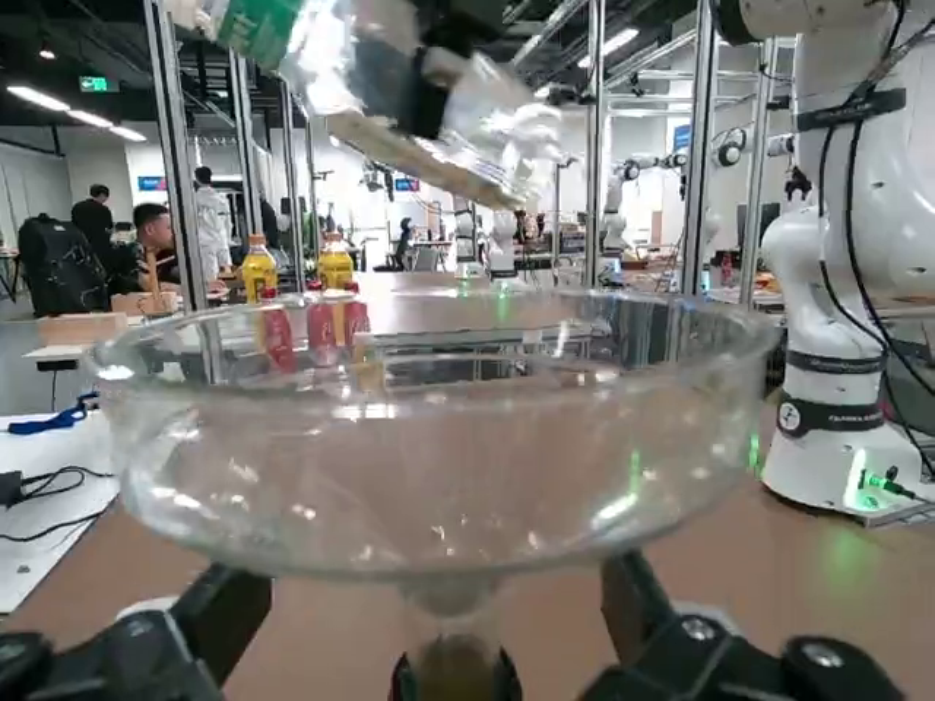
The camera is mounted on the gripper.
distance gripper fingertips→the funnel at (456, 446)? I estimate 8 cm.
